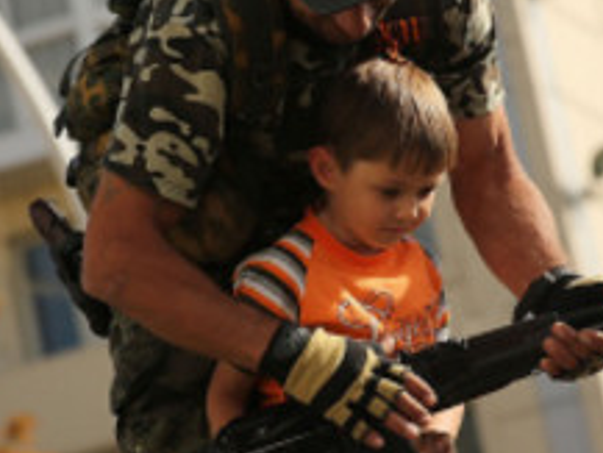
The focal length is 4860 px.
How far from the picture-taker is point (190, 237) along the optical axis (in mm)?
8227

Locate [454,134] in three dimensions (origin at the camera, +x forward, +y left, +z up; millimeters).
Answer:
(7854, -247, 148)

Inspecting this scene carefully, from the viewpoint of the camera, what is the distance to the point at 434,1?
27.7 feet

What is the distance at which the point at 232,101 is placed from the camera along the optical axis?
803 cm

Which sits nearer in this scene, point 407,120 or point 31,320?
point 407,120

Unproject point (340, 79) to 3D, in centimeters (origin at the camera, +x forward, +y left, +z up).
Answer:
(783, -6, 24)

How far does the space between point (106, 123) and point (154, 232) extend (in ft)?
3.13

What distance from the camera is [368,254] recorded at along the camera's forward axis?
7945 millimetres

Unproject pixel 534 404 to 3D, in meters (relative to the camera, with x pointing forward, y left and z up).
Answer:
(46.82, -2.25, -1.72)

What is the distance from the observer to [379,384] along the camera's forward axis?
759 centimetres

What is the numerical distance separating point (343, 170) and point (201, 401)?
89cm

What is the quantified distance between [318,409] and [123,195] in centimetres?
59

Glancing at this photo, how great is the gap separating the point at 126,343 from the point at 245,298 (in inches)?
34.2

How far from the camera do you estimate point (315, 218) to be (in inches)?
314

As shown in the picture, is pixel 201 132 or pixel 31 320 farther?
pixel 31 320

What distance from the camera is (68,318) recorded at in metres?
48.8

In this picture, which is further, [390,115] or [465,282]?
[465,282]

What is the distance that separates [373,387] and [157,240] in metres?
0.59

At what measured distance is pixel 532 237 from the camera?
860cm

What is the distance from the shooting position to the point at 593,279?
805 cm

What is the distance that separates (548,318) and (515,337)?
0.06 m
